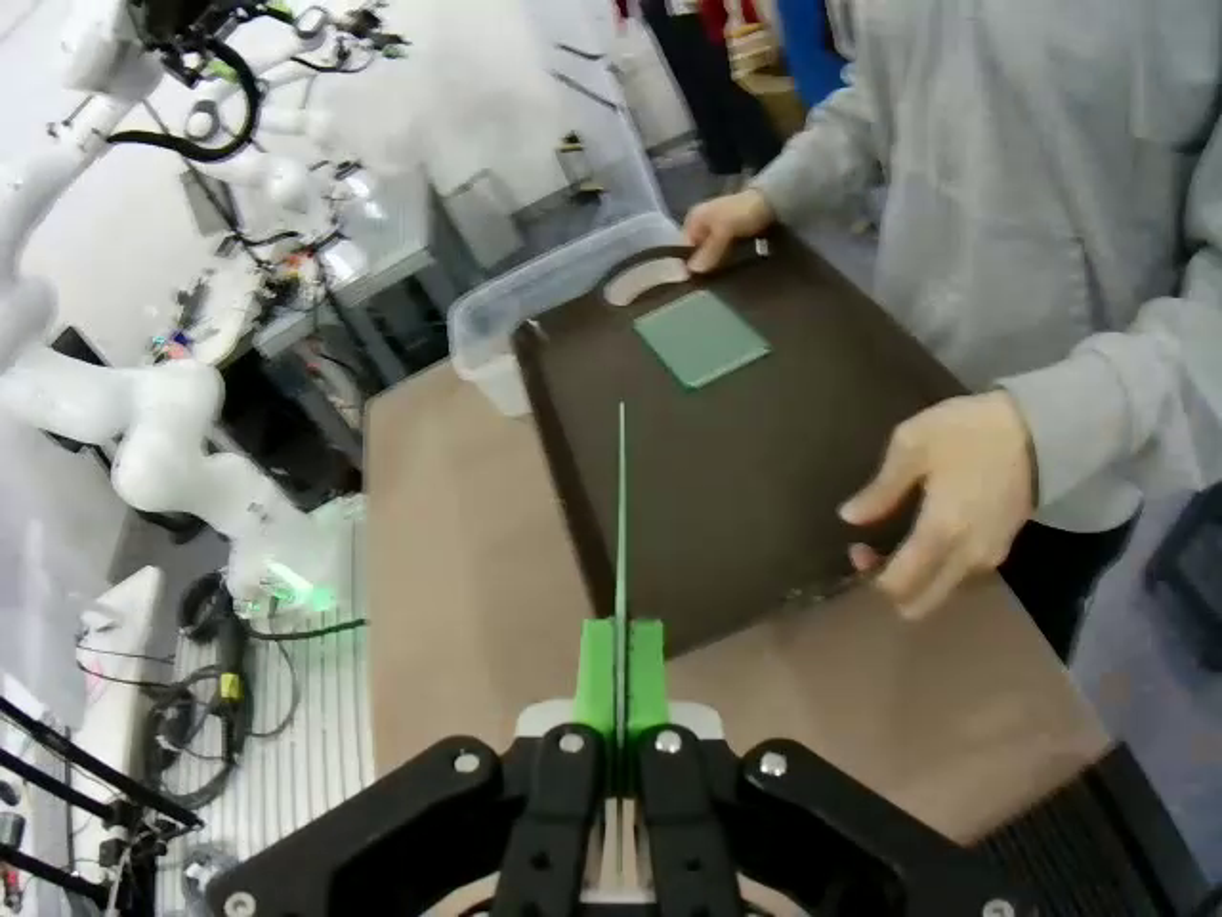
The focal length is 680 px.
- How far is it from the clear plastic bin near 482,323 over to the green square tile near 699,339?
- Approximately 46.2 centimeters
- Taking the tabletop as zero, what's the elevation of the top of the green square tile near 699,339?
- Approximately 17.4 centimeters
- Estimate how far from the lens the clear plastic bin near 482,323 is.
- Approximately 94.7 centimeters
